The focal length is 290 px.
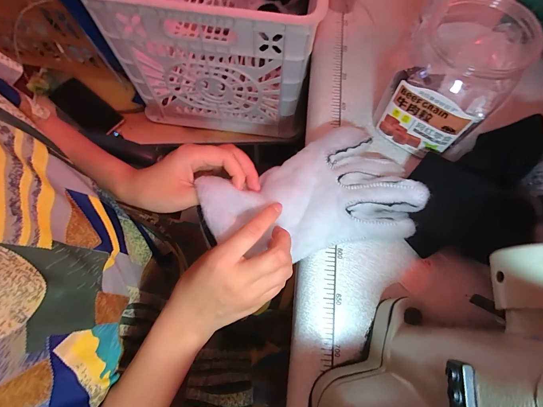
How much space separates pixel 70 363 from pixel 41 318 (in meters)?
0.042

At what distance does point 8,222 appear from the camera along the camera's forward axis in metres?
0.205

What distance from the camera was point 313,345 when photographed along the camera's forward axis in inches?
11.40

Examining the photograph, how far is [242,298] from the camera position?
249mm

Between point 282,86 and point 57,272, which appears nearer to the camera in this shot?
point 57,272

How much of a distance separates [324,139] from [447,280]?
20.8 centimetres

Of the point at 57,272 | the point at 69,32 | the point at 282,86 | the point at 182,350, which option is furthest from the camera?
the point at 69,32

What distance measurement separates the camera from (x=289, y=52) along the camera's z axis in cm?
42.8

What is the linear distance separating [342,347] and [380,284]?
78 mm

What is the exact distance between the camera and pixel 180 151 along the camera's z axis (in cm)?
28.3

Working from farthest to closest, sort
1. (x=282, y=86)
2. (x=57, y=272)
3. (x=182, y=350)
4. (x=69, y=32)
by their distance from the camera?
(x=69, y=32) > (x=282, y=86) > (x=182, y=350) > (x=57, y=272)

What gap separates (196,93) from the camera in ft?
1.804

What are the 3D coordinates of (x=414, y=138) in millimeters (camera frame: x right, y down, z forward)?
(169, -76, 336)

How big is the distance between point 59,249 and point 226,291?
5.58 inches

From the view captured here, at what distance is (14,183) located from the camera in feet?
0.716

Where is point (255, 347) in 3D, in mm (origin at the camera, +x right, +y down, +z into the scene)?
(-27, 247, 479)

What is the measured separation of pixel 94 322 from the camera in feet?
0.846

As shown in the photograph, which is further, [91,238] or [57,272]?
[91,238]

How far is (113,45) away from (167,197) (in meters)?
0.337

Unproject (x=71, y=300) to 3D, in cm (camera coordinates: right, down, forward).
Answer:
(-16.9, 8.3, 24.2)

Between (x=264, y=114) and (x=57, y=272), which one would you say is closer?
(x=57, y=272)

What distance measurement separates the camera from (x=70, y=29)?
1.863 ft

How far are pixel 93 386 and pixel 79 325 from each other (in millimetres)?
53
